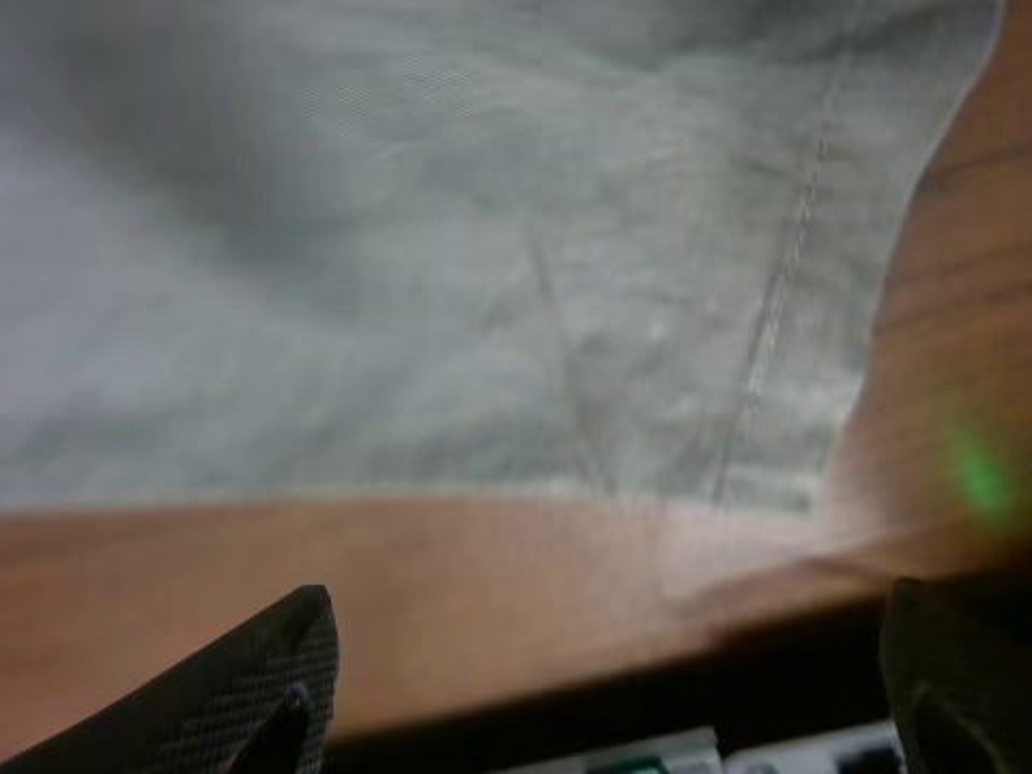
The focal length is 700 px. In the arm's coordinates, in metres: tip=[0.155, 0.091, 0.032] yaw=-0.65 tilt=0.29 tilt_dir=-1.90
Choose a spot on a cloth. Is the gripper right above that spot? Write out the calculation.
Cloth: pixel (364, 246)
Spot straight below the gripper: (581, 414)
Error right in the image ~ -0.032 m
Error up in the image ~ 0.037 m
Image right, in the arm's axes = (cos(yaw), sin(yaw)) = (cos(-0.65), sin(-0.65)) = (0.796, -0.605)
Image up, in the arm's axes = (-sin(yaw), cos(yaw)) = (0.605, 0.796)
Move = error right * image right + error up * image up = -0.032 * (0.796, -0.605) + 0.037 * (0.605, 0.796) = (-0.003, 0.049) m
Goal = tip + move = (0.155, 0.091) + (-0.003, 0.049) = (0.152, 0.140) m
Length of the move = sqrt((-0.003)**2 + 0.049**2) = 0.049 m
Lined up (within 0.02 m)? 0.049 >= 0.02, so no
